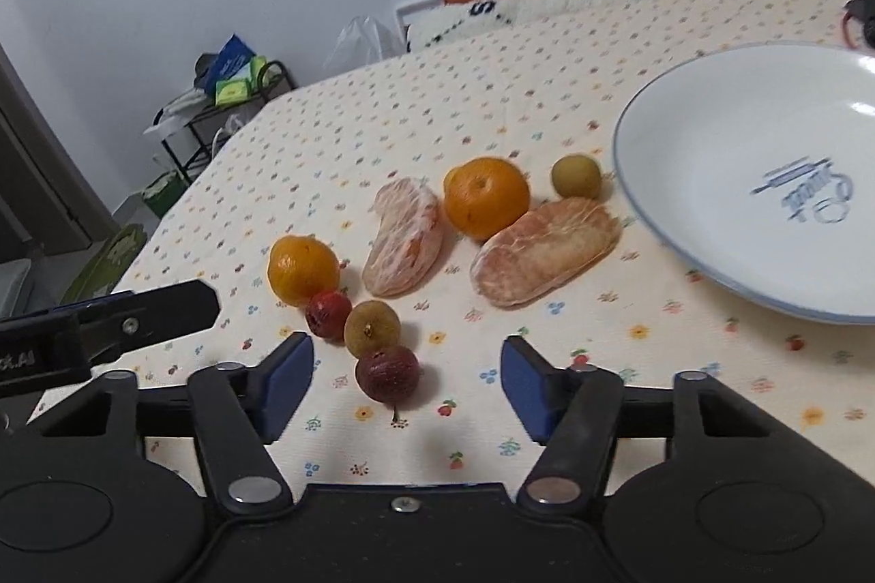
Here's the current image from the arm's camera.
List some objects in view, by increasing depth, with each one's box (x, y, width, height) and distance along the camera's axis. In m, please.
- peeled citrus segment: [471, 197, 150, 111]; 0.224 m
- red cherry: [306, 291, 47, 51]; 0.239 m
- peeled citrus segment: [362, 179, 81, 118]; 0.257 m
- white plastic bag: [322, 16, 84, 62]; 1.580 m
- black metal rack: [153, 60, 143, 125]; 2.143 m

